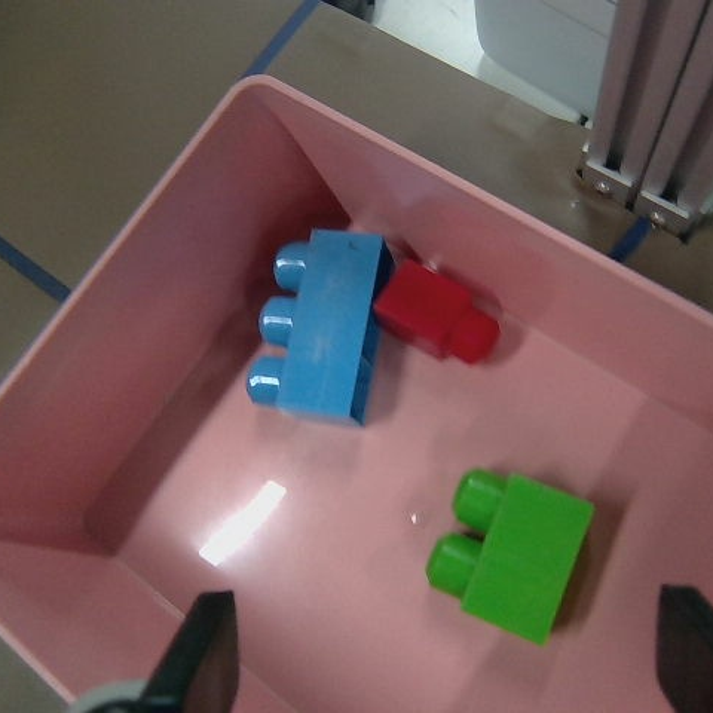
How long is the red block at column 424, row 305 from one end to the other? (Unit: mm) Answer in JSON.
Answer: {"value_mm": 61}
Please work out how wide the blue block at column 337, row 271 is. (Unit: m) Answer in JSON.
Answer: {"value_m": 0.060}
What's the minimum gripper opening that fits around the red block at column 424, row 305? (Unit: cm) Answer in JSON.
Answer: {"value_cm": 3.7}
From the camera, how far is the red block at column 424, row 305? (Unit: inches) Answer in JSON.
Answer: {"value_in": 13.2}
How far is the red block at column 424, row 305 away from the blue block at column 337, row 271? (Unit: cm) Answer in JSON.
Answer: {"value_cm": 4.6}
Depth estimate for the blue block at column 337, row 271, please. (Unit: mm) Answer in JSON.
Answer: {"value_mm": 341}
